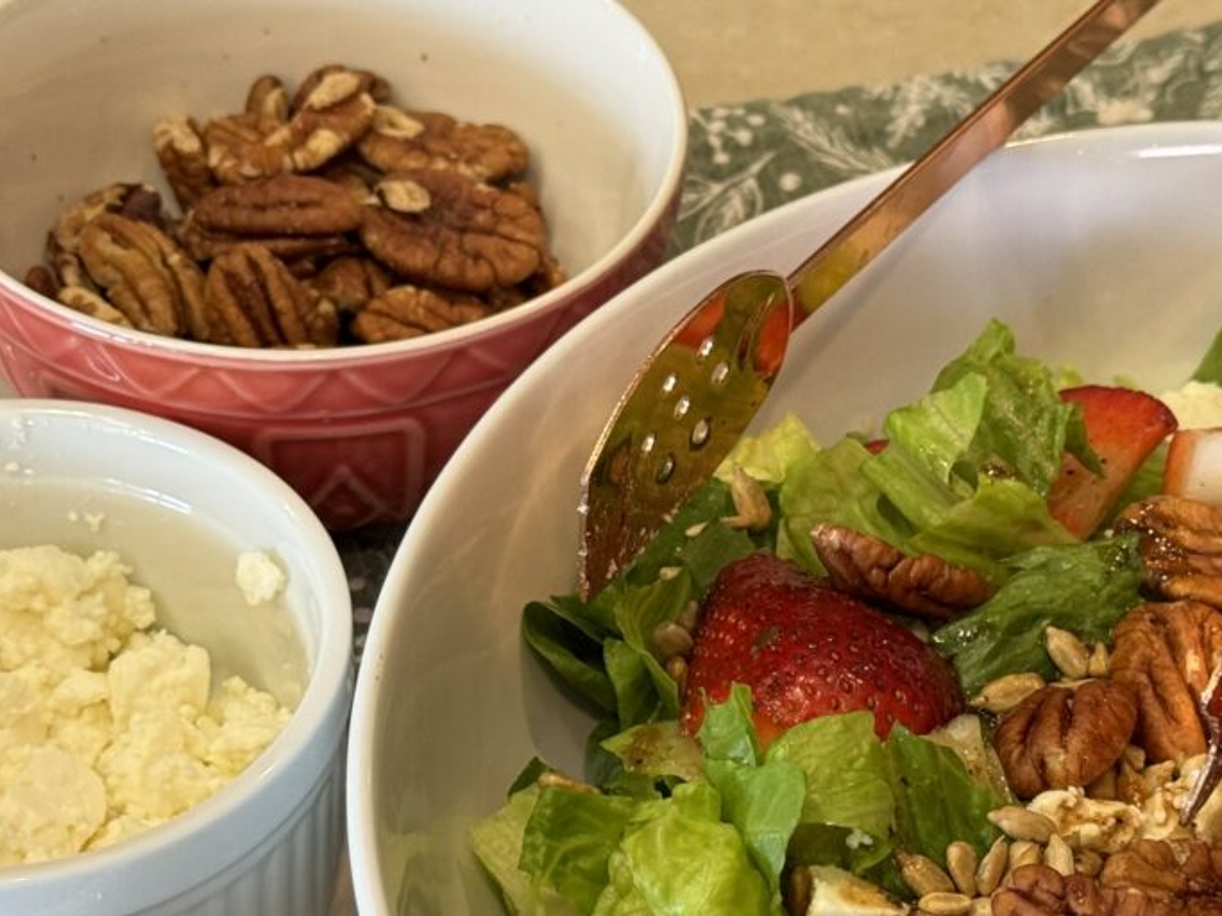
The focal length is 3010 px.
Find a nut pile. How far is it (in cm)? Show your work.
Location: (308, 224)
Edges: (27, 276), (539, 206)
Span in pixels = sqrt((539 - 27)^2 + (276 - 206)^2) = 517 px
True span ≈ 8.5 cm
Depth = focal length * true span / span in pixels = 3010 * 8.5 / 517 = 49.5 cm
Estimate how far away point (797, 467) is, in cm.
45.7
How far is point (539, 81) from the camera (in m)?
0.53
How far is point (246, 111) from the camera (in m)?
0.53
